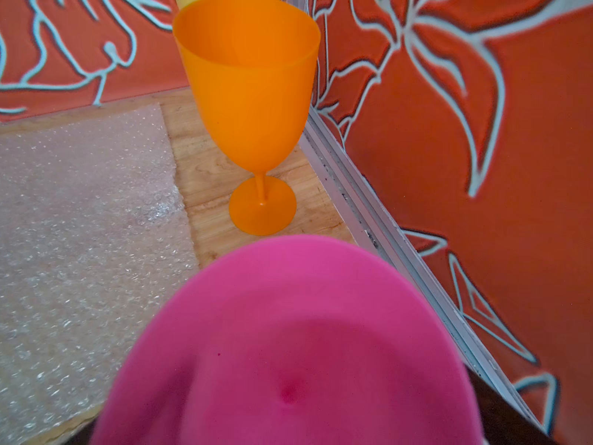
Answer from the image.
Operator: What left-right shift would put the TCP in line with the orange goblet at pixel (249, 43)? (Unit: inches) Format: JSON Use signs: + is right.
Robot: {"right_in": -1.8}
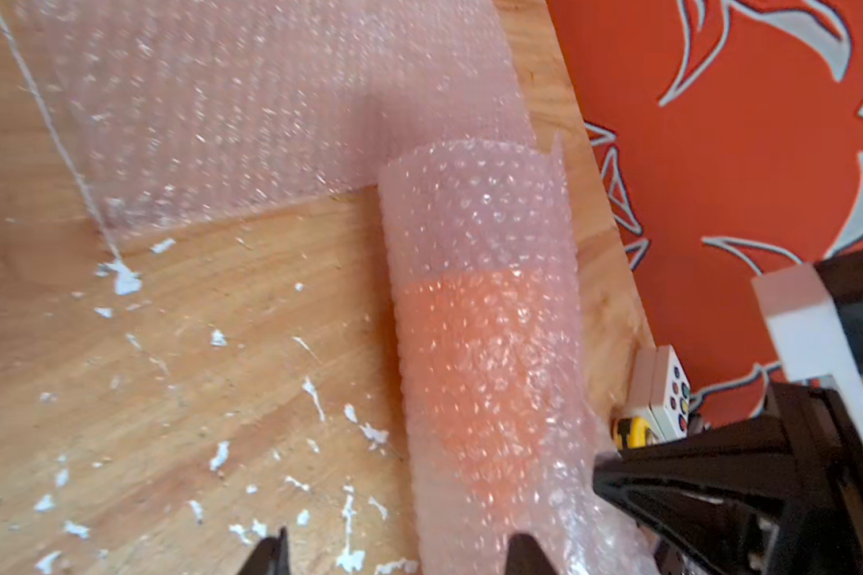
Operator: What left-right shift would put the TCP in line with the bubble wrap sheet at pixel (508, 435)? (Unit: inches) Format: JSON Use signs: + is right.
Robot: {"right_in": 2.1}
